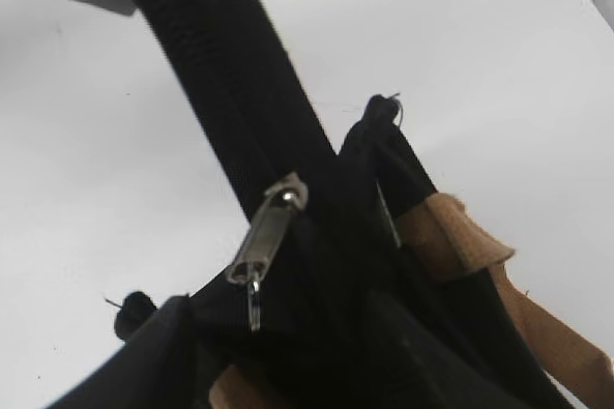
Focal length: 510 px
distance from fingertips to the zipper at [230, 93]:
57 mm.
